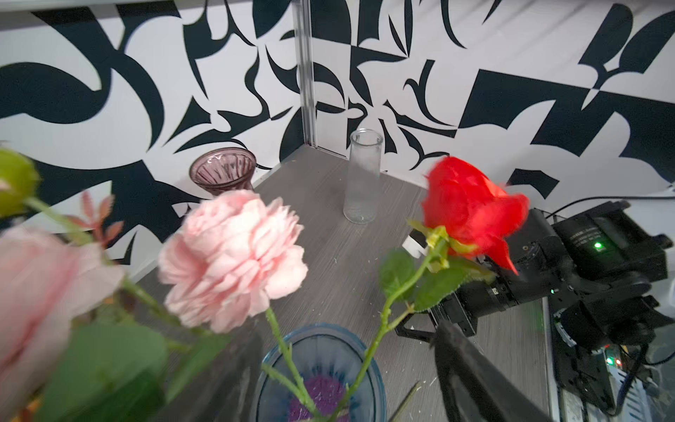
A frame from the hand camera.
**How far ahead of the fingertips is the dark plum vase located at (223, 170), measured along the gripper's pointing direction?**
Still 12.1 inches.

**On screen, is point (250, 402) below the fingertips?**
Yes.

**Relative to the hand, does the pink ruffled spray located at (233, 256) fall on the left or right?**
Going by the photo, left.

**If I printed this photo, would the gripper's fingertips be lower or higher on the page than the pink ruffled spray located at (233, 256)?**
The gripper's fingertips are lower in the photo.

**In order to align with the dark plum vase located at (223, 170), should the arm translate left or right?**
left

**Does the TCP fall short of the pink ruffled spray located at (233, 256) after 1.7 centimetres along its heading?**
yes

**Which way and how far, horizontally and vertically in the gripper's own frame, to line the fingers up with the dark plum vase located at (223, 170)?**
Shift 7.7 inches to the left and 1.6 inches down.

